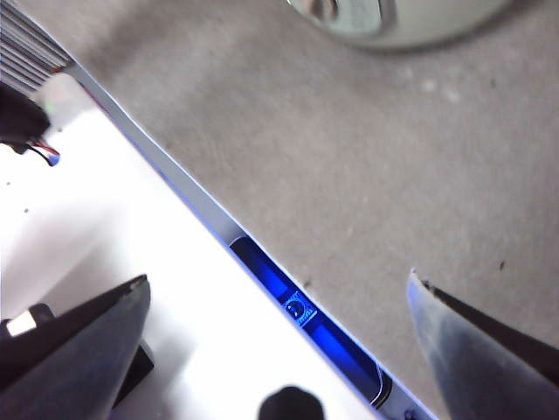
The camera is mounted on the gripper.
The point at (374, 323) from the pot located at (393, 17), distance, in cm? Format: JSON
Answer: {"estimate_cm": 25.2}
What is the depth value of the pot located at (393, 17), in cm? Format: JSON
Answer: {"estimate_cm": 31.8}
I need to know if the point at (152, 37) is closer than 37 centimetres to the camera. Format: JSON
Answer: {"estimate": false}
